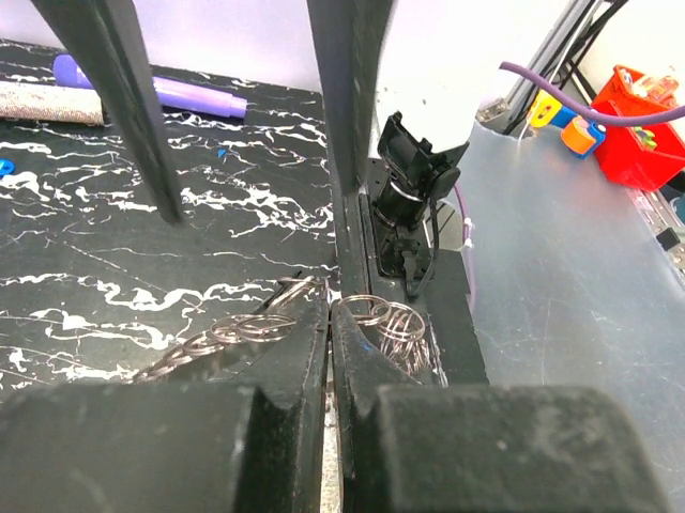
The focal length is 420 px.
Find the real distance, not the image one, between the surface at 398,220 and the surface at 259,296. No need to be exact. Answer in a sentence.
I'd say 199 millimetres.

distance from camera to the surface at 151,108? No need to be exact. Tell me briefly.
107 millimetres, roughly.

Find the distance between the surface at 493,64 and the camera. No need to be exact. Answer in a sentence.
The depth is 356 millimetres.

What depth does the camera see the surface at 132,184 at? No need to be exact. Answer in a sentence.
It's about 479 millimetres away.

